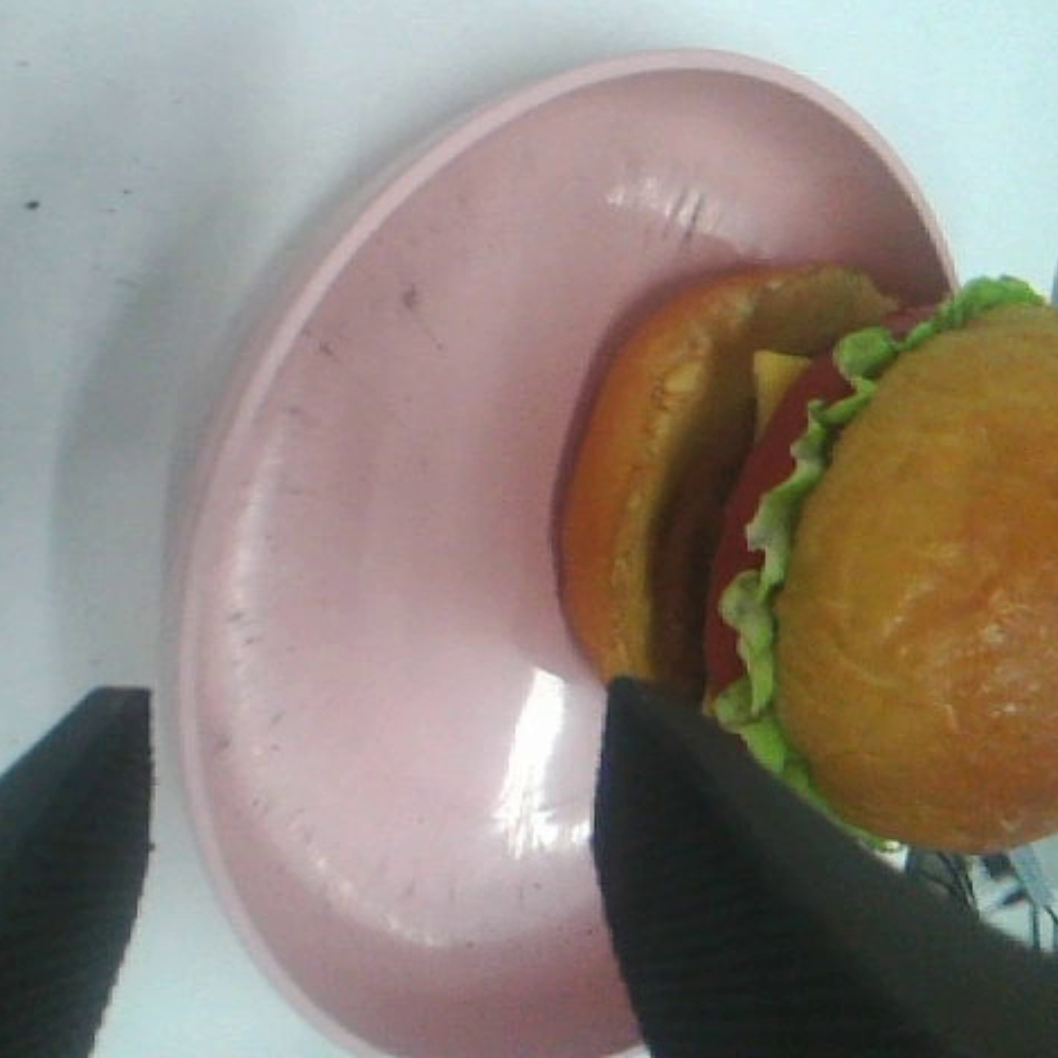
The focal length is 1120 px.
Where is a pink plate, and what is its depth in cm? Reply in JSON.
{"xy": [379, 653], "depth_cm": 22.0}
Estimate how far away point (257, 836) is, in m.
0.207
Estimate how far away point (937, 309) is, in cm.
19.5
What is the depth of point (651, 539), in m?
0.216
